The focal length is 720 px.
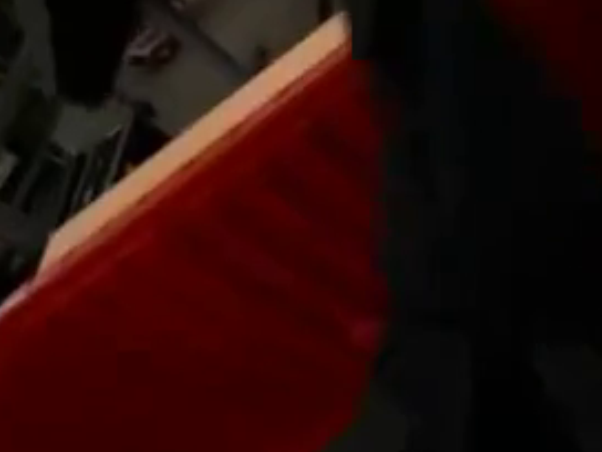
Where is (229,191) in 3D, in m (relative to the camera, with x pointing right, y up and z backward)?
(-0.031, 0.016, -0.348)

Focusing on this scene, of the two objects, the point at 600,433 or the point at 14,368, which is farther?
the point at 14,368

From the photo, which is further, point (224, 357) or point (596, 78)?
point (224, 357)

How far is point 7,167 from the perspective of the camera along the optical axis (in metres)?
3.284

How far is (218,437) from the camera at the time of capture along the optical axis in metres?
0.495

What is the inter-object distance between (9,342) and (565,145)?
378 millimetres

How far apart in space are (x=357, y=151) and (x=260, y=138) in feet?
0.143

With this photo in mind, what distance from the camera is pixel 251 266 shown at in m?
0.382

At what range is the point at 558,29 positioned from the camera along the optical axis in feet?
0.841

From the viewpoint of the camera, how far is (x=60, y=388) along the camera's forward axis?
44.7 cm

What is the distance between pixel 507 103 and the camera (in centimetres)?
12.7

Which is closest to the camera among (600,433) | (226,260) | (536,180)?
(600,433)

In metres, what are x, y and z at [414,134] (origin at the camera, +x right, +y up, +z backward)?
(0.021, 0.016, -0.127)

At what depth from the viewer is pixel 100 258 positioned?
1.290ft

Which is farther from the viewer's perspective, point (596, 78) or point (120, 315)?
point (120, 315)

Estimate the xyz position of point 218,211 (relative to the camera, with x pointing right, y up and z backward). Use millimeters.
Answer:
(-37, 7, -356)

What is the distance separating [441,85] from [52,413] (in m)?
0.380

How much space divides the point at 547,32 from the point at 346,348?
23.3cm

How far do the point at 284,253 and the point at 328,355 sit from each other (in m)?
0.090

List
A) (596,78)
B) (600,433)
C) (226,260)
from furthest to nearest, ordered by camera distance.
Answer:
1. (226,260)
2. (596,78)
3. (600,433)

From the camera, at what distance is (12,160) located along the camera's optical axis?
10.865ft

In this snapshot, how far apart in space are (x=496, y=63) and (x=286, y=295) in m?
0.278

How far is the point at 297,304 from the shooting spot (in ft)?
1.313
